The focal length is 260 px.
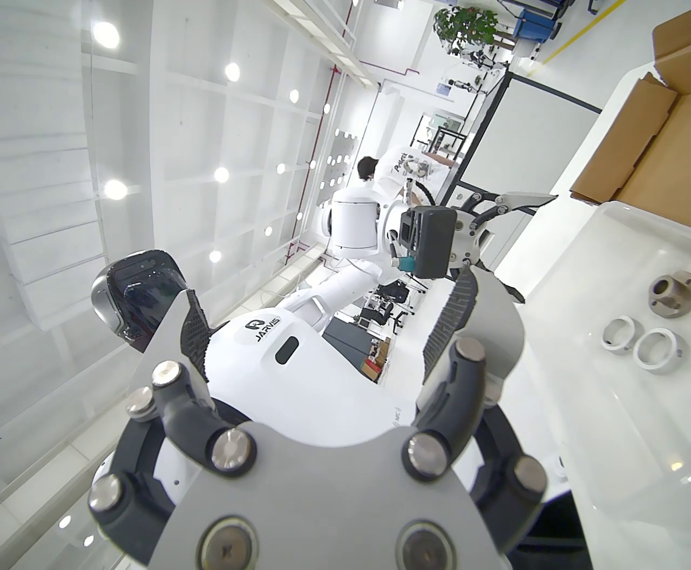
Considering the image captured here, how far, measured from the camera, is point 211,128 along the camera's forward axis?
422.6cm

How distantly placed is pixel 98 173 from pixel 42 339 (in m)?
2.58

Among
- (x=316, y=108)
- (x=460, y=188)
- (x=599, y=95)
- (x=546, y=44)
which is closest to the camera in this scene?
(x=460, y=188)

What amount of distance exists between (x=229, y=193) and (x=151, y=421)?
18.756ft

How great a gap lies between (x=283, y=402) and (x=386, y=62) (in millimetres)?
7451

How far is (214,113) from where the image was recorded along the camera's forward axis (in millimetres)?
4136

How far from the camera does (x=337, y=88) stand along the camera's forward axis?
250.72 inches

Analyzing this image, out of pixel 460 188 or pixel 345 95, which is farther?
pixel 345 95

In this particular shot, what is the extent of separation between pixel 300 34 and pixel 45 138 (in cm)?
468.6

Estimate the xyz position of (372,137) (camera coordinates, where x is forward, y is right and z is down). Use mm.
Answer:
(6545, 1025, -3537)

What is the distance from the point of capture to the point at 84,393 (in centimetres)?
454.1

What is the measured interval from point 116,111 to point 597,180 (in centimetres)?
459.3

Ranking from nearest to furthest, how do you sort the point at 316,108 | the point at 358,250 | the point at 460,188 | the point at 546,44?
the point at 358,250 < the point at 460,188 < the point at 546,44 < the point at 316,108

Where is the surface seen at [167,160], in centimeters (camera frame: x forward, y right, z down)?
(384.6, -245.9, -172.8)

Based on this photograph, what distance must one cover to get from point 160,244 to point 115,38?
110.49 inches

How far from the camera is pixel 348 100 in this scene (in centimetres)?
644.3

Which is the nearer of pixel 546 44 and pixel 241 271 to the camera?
pixel 546 44

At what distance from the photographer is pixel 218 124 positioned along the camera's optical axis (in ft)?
14.07

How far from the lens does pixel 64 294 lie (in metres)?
3.63

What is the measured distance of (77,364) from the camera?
13.872 feet

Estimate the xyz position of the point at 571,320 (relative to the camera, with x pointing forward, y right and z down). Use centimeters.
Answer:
(38.2, 37.8, 7.0)

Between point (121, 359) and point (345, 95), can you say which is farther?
point (345, 95)

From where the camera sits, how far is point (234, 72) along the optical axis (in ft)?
13.43
